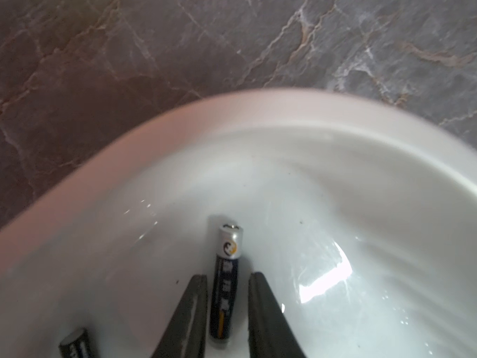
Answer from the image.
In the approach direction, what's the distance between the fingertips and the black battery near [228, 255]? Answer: approx. 6mm
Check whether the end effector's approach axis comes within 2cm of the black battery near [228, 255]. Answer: yes
